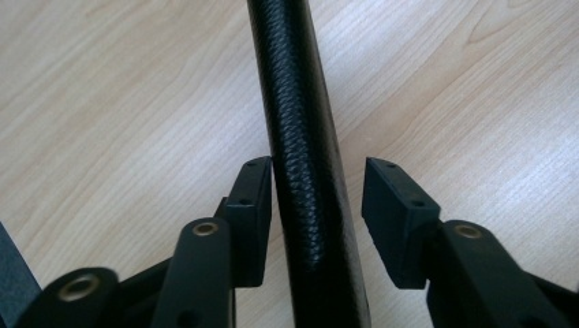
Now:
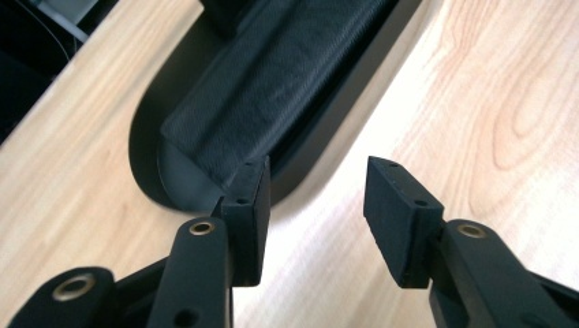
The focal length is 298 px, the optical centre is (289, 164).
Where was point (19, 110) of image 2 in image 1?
out of view
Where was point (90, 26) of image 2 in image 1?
out of view
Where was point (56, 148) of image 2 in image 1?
out of view
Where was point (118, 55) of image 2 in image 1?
out of view
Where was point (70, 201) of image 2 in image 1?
out of view
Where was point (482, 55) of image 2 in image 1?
out of view
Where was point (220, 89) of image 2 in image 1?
out of view
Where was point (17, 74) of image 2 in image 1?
out of view
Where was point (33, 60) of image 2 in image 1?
out of view
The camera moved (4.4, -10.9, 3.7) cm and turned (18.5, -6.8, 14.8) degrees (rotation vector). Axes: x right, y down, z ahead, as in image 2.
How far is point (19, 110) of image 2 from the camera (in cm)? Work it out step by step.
In image 1: out of view, so can't triangulate
Depth ≈ 122.5 cm
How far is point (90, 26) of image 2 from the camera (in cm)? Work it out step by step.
In image 1: out of view, so can't triangulate
Depth ≈ 127.0 cm
